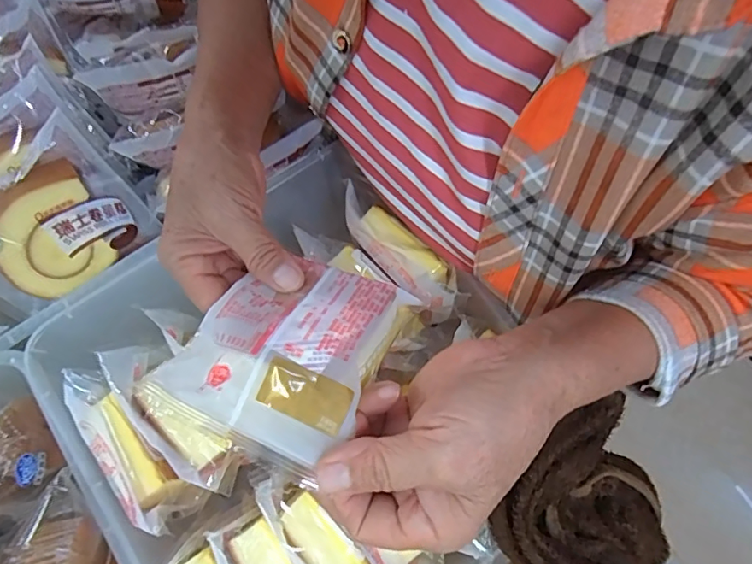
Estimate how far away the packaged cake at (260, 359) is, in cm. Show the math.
Opposite edges: (343, 271), (197, 466)
Physical size: about 12.2 cm
Apparent size = sqrt((343 - 197)^2 + (466 - 271)^2) = 244 px
Focal length: about 490 px
Distance from the camera = focal length * physical size / apparent size = 490 * 12.2 / 244 = 24.5 cm
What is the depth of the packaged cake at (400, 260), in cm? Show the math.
Opposite edges: (345, 190), (452, 309)
Physical size: about 11.0 cm
Apparent size = sqrt((452 - 345)^2 + (309 - 190)^2) = 160 px
Distance from the camera = focal length * physical size / apparent size = 490 * 11.0 / 160 = 33.7 cm
